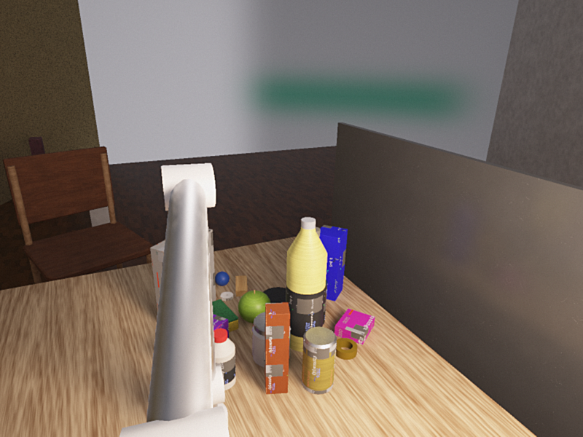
**Question:** What is the depth value of the box at 277,347?
**Answer:** 783mm

**Question:** What is the depth value of the ball at 221,278?
**Answer:** 1179mm

**Question:** What is the depth value of the can at 318,360?
**Answer:** 790mm

**Question:** What is the depth value of the spot at 340,203?
**Answer:** 1529mm

**Question:** What is the depth value of the block at 241,285?
**Answer:** 1171mm

**Question:** What is the depth value of the spot at 549,313?
**Answer:** 857mm

**Question:** I need to know if the spot at 411,287 is closer than 2000mm to the camera. True or false?
**Answer:** true

